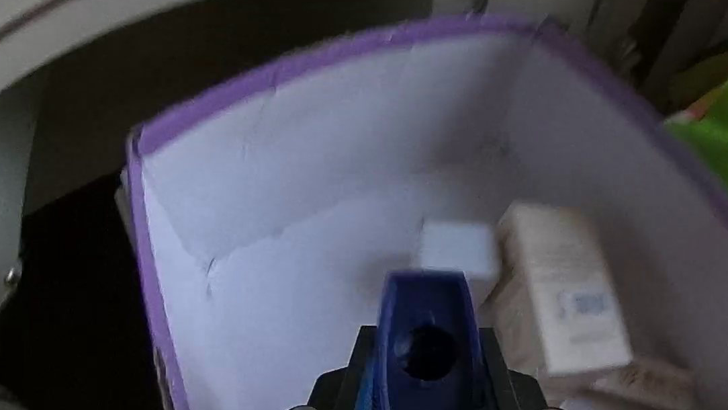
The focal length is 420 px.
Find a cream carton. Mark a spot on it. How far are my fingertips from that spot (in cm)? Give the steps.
Where the fingertips would meet: pixel (422, 335), depth ≈ 13.1 cm
Cream carton: pixel (572, 290), depth ≈ 20.2 cm
Ahead = object depth - fingertip depth = 20.2 - 13.1 = 7.1 cm
Right of the fingertips ≈ 7.7 cm
Down from the fingertips ≈ -0.2 cm
Distance = √(ahead² + right² + down²) = √(7.1² + 7.7² + (-0.2)²) = 10.5 cm
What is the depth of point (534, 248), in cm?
21.4
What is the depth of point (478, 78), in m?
0.258
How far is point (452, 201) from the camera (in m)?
0.290
